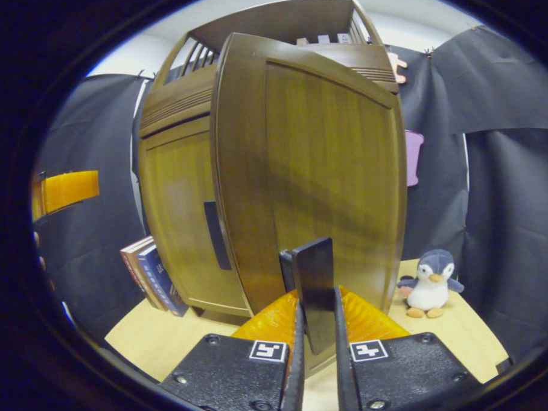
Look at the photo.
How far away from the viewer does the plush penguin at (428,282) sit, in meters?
0.285 m

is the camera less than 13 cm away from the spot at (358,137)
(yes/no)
no

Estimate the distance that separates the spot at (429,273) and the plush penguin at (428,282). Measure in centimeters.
3.2 cm

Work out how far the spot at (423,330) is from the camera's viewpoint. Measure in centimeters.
24.2 cm

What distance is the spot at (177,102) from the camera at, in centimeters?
30.3 cm

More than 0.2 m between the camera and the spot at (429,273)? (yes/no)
yes

